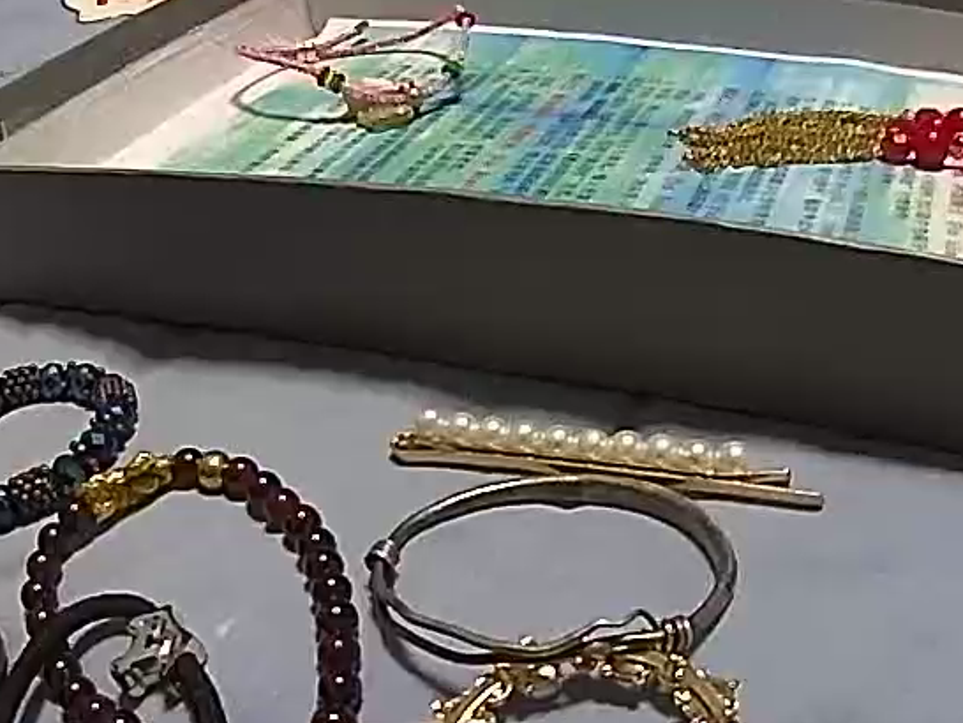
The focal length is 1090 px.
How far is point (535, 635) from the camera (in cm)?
14.1
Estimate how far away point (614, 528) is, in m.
0.158
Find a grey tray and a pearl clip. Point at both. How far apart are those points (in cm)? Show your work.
Grey tray: pixel (607, 305), depth ≈ 17.1 cm
Pearl clip: pixel (589, 447), depth ≈ 16.9 cm
Difference across the image ≈ 2.3 cm
Depth difference = 17.1 - 16.9 = 0.2 cm
Straight-line distance = sqrt(difference across the image^2 + depth difference^2) = sqrt(2.3^2 + 0.2^2) = 2.3 cm
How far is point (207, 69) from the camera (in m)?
0.311
